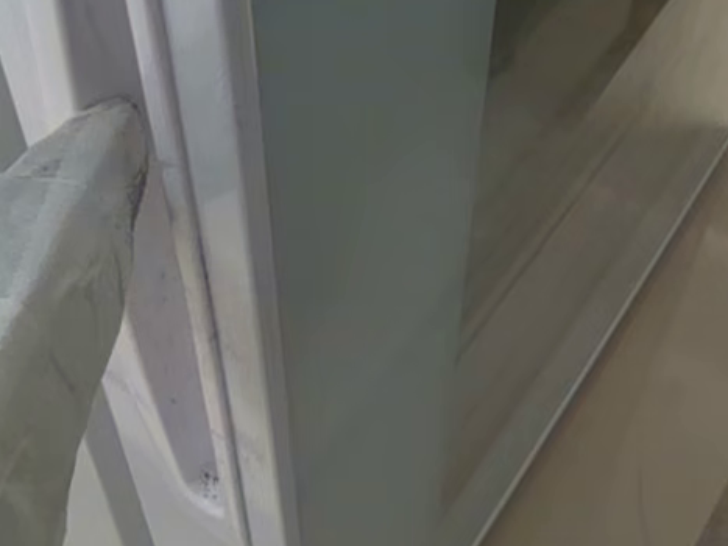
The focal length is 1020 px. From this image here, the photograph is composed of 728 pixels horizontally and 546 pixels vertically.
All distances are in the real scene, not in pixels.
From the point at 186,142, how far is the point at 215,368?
43 mm

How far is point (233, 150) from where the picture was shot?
11.4 cm

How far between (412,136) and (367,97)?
0.068 ft

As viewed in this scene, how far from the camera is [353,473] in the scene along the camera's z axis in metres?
0.20

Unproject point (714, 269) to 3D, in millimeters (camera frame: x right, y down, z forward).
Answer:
(166, -2, 467)

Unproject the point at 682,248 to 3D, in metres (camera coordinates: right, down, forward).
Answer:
(0.153, -0.012, 0.472)

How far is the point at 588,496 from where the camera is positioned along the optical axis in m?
0.39

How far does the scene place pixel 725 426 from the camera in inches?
16.28

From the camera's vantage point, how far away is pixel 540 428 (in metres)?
0.38

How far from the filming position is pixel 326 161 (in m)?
0.13

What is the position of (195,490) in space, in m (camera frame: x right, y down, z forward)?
(-0.029, 0.038, 0.184)

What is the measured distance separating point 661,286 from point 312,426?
328mm

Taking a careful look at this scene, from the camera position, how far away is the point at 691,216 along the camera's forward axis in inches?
19.21

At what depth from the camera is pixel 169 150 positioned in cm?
12.0

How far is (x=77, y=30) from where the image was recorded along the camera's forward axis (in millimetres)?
117

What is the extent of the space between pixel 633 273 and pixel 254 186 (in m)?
0.33

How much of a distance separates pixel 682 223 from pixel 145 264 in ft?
1.28
